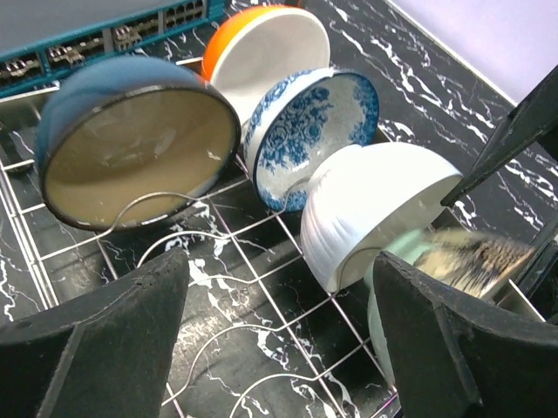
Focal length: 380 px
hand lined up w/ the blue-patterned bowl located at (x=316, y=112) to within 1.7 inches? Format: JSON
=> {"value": false}
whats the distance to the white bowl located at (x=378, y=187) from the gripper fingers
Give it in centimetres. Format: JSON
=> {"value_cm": 9.2}
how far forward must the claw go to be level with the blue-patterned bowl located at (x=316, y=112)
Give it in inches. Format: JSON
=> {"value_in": 7.4}
